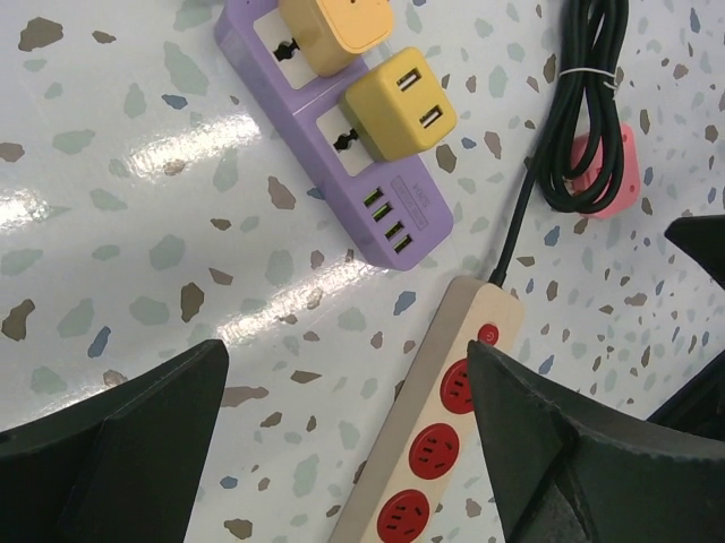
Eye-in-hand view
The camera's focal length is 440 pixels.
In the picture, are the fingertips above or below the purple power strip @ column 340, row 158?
below
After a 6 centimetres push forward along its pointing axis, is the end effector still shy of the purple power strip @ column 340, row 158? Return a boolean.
true
